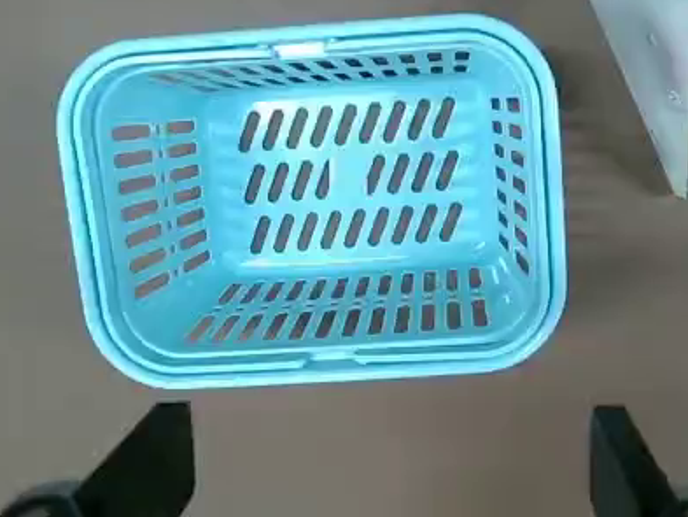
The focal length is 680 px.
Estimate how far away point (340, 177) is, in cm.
61.6
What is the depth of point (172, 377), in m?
0.45
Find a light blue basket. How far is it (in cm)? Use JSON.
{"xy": [321, 202], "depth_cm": 61.9}
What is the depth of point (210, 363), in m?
0.46
